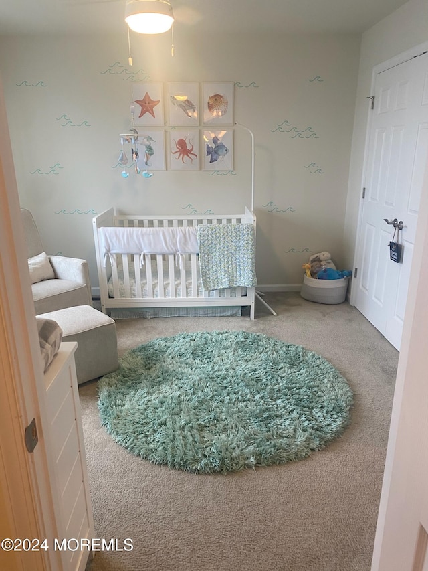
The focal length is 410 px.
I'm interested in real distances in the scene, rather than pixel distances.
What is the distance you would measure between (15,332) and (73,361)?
0.64m

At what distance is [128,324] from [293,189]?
79.4 inches

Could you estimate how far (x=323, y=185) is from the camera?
394 cm

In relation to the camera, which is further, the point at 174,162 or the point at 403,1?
the point at 174,162

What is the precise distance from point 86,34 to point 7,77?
783 mm

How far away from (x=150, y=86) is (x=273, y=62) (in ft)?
3.68

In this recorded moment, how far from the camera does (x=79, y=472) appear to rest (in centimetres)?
132

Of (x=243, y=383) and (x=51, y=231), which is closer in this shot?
(x=243, y=383)

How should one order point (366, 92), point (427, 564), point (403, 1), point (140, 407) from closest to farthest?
point (427, 564), point (140, 407), point (403, 1), point (366, 92)

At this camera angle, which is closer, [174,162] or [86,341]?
[86,341]

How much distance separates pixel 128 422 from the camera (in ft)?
6.95

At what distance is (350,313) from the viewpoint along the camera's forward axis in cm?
360

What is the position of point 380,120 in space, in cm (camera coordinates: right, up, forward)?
(130, 130, 321)

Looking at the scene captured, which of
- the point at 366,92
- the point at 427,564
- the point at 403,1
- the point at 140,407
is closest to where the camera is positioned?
the point at 427,564

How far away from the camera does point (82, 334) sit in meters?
2.41

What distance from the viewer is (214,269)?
3.31 m

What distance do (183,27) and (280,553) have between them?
361 centimetres

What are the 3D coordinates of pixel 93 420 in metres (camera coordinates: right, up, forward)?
(-0.64, -0.72, 2.18)

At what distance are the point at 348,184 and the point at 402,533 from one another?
12.0 feet

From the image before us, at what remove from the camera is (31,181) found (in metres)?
3.83

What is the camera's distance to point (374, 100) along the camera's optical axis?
3.30 meters

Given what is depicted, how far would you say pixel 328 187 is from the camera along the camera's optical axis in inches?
155

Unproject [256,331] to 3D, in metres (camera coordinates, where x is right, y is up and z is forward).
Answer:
(0.34, -0.37, 3.26)
